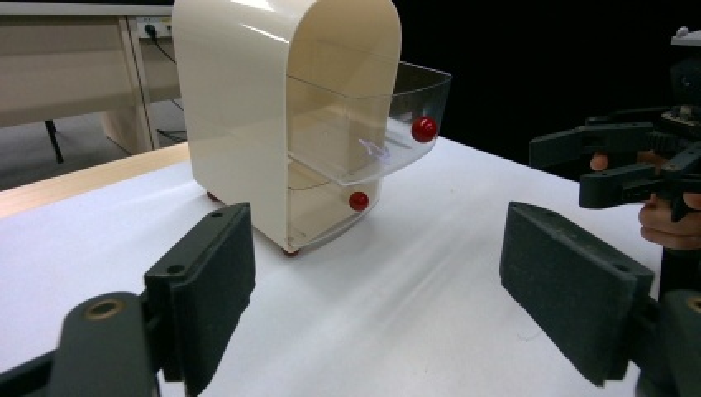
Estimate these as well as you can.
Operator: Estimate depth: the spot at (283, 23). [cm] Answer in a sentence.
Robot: The camera's distance to the spot at (283, 23) comes out to 22.4cm.
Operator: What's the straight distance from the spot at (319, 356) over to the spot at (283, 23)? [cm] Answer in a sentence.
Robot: From the spot at (319, 356) to the spot at (283, 23) it is 22.2cm.
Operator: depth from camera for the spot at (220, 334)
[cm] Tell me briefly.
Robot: The camera depth at the spot at (220, 334) is 7.5cm.
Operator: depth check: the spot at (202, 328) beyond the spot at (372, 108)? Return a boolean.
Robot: false
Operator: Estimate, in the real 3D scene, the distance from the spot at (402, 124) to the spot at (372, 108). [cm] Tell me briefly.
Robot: Straight-line distance, the spot at (402, 124) to the spot at (372, 108): 3.3cm.
